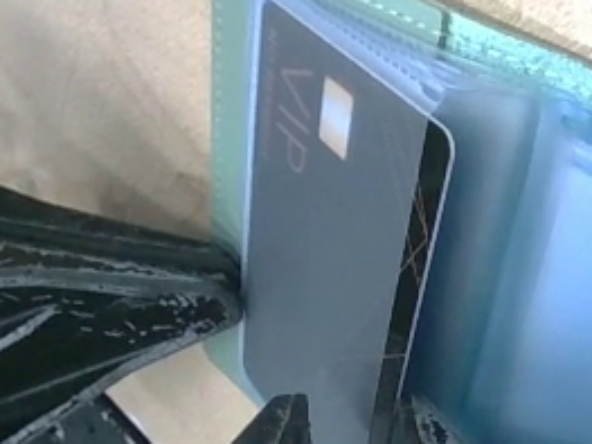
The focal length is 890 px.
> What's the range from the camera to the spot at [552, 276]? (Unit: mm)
122 mm.
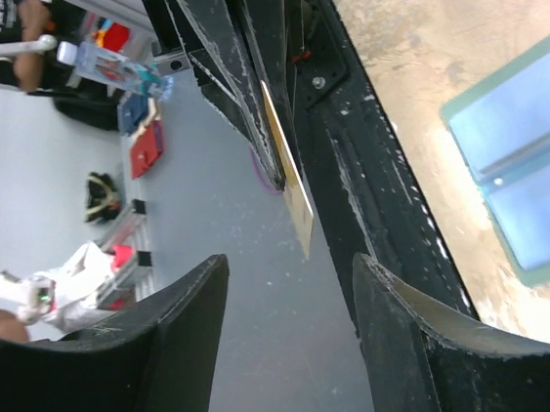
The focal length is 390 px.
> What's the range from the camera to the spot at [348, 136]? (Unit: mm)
398 mm.
